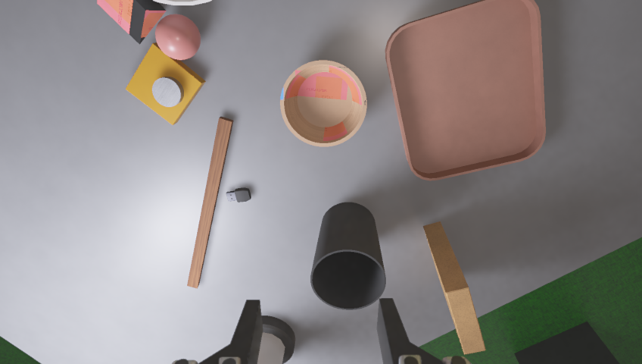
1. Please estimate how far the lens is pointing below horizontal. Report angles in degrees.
65
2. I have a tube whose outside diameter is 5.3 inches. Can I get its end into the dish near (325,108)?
No
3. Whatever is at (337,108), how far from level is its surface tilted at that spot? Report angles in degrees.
0
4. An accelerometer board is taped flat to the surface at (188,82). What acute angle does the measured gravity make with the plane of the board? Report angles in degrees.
90
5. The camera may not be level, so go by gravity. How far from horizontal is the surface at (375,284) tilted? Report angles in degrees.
88
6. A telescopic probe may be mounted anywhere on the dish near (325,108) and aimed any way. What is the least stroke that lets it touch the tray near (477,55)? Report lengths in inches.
1.2
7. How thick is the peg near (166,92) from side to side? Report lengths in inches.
1.2
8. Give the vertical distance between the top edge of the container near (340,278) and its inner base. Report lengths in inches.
4.1
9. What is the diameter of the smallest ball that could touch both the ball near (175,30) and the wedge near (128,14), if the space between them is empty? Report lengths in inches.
0.4
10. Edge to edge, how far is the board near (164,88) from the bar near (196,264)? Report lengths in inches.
1.4
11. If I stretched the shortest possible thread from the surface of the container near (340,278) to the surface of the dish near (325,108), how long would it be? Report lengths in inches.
3.3
